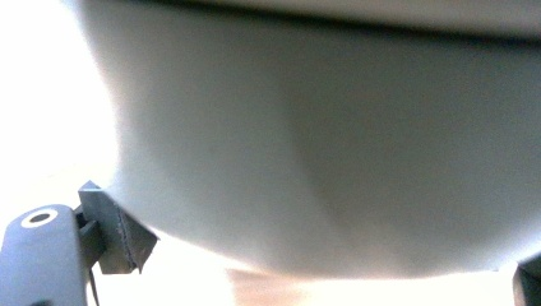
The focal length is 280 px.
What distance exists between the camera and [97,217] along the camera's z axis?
7.7 centimetres

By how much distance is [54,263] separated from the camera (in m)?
0.060

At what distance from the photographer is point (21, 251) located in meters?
0.061

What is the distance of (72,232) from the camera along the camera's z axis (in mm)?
67

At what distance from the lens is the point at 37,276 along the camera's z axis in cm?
5.7

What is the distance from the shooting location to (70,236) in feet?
0.218

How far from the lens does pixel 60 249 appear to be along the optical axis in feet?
0.207
